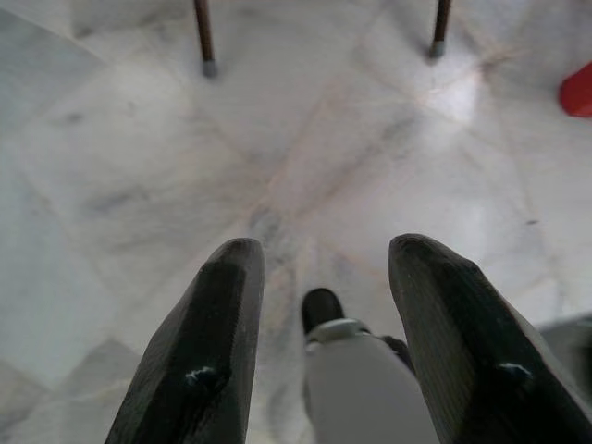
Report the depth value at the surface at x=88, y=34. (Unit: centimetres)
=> 71.0 centimetres.
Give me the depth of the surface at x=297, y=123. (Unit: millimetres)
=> 663 millimetres.
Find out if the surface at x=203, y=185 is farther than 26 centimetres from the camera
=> Yes.
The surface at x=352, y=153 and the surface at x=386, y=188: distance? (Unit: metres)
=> 0.085 metres.
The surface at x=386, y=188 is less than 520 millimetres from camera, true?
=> No.
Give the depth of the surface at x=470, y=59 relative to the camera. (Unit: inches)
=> 27.5 inches.
